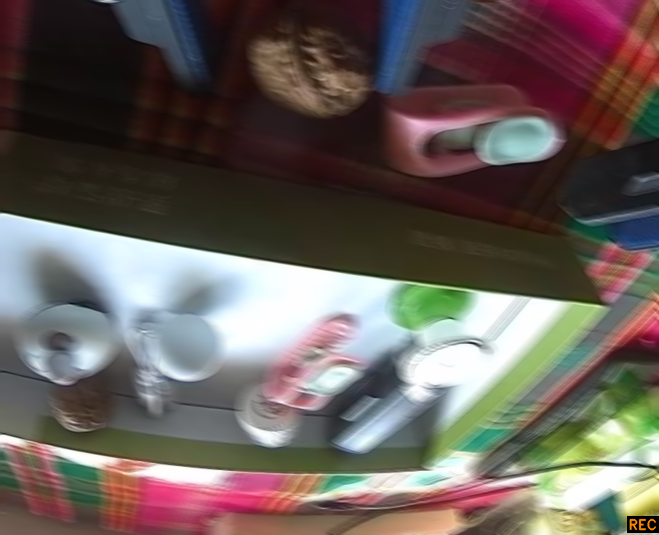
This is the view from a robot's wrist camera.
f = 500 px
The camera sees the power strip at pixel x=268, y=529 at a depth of 38.9 cm.
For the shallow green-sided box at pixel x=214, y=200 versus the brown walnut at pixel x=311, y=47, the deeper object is the shallow green-sided box.
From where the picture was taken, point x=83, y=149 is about 12.4 cm away.
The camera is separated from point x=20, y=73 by 11.0 cm.
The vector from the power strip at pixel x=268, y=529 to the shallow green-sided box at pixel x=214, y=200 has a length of 36.1 cm.
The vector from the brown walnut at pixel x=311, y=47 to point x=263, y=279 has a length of 9.6 cm.
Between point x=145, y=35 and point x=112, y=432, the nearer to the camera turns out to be point x=145, y=35.
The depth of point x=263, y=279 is 17.8 cm.
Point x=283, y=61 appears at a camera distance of 10.2 cm.
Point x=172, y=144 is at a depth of 13.4 cm.
